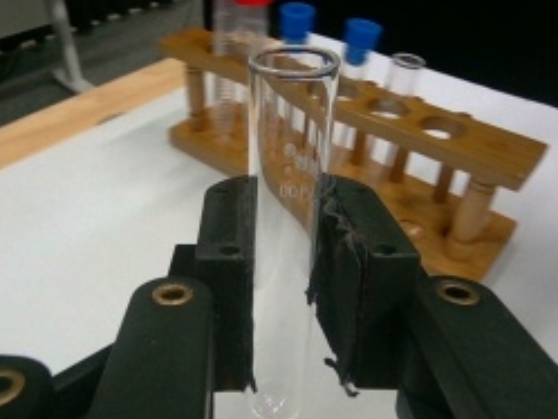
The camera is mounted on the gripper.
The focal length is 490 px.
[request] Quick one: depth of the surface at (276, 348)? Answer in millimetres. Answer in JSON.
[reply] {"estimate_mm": 98}
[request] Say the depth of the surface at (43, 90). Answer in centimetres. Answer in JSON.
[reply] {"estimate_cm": 174}
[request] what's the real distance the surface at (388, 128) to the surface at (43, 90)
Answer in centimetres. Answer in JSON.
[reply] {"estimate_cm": 181}
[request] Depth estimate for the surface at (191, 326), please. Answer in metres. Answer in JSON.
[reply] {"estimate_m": 0.06}
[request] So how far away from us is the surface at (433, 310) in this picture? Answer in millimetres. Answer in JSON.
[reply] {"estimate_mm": 70}
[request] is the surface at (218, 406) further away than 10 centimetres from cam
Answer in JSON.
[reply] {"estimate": true}
